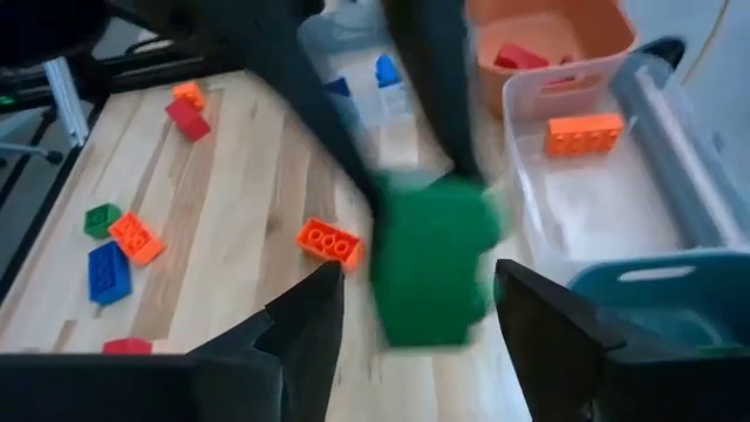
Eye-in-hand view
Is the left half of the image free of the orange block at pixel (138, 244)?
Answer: No
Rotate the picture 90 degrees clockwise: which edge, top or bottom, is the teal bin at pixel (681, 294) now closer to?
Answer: Bottom
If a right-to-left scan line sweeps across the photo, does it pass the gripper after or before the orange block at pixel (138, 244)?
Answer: Before
